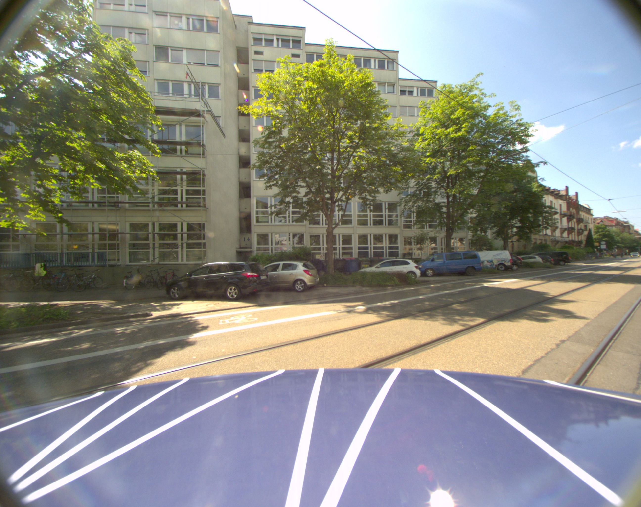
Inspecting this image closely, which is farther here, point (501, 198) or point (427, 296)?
point (501, 198)

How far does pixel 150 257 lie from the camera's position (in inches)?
600

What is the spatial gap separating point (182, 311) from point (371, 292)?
7.66 meters

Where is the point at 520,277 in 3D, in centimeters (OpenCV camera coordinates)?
(1445, 159, 1639)

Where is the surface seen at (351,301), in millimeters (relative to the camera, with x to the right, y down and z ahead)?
(1128, 1738, 8575)

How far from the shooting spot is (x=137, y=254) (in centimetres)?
1529

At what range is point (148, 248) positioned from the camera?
17.3 meters

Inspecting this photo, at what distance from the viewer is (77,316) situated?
7.17 metres

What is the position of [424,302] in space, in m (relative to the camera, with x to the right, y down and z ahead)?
(3.70, 1.68, 8.14)

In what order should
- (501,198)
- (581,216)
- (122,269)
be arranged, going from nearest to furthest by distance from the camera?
(122,269) → (501,198) → (581,216)

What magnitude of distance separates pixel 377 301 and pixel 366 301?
40cm

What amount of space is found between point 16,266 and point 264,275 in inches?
696

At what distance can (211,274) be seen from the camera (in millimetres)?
9065

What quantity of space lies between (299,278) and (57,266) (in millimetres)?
16627

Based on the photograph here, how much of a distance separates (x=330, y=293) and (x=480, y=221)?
82.3 ft

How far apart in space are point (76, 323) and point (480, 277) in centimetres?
2155

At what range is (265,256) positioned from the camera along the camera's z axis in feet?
67.5

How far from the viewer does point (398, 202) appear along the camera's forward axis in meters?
26.2

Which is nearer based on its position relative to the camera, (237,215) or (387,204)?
(237,215)

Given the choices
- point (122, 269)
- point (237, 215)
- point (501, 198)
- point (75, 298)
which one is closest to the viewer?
point (75, 298)

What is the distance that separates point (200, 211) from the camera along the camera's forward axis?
50.8 feet

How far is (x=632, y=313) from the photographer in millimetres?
6166
